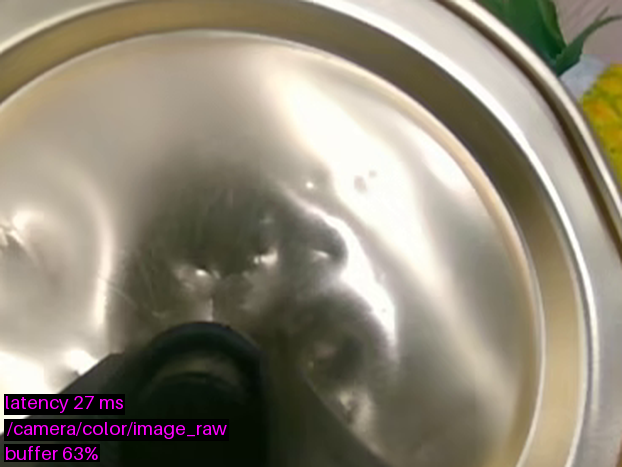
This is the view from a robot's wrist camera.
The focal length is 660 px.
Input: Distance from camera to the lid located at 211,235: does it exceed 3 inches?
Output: Yes
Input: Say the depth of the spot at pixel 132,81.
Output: 5.6 inches
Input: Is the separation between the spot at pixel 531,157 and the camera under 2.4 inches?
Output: No
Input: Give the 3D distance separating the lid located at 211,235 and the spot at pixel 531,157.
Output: 2.8 inches
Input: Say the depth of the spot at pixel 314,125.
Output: 5.7 inches
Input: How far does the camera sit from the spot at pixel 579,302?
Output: 5.6 inches
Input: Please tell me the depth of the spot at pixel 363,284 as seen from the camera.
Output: 5.9 inches
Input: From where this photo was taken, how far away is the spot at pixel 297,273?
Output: 5.9 inches
